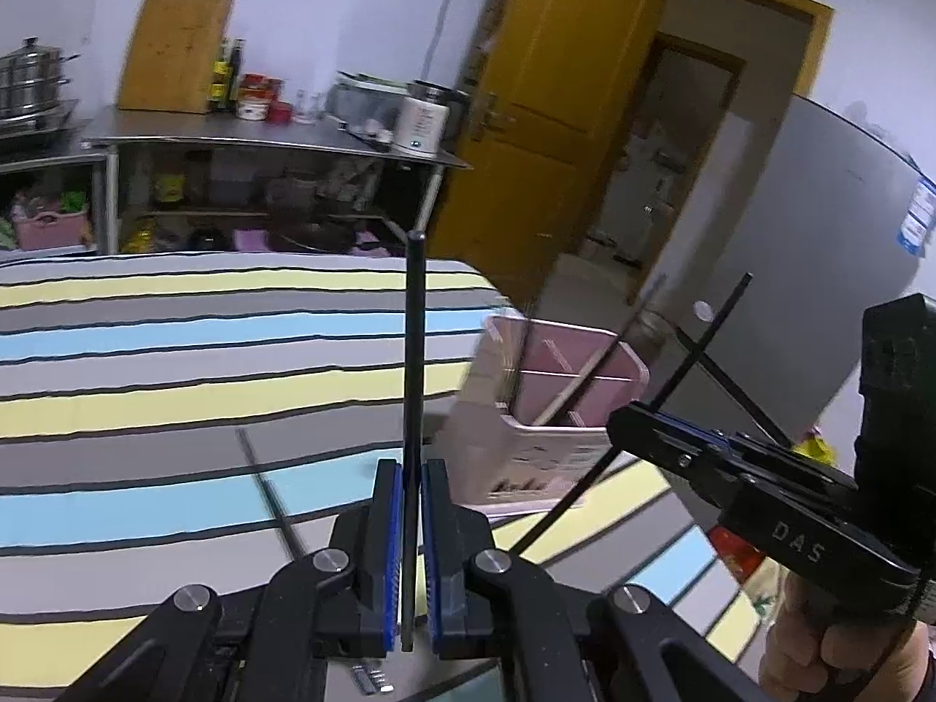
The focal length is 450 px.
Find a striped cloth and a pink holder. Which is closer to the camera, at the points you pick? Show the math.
Striped cloth: pixel (81, 482), depth: about 26.3 cm
Pink holder: pixel (506, 465), depth: about 32.8 cm
Comparison: 26.3 < 32.8
Closer to the camera: striped cloth
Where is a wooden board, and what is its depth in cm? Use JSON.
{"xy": [178, 34], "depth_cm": 100.5}
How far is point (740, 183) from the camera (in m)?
2.114
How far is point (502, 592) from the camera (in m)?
0.071
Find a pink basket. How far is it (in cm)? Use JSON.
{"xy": [52, 228], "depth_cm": 85.5}
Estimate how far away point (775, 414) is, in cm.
85.5
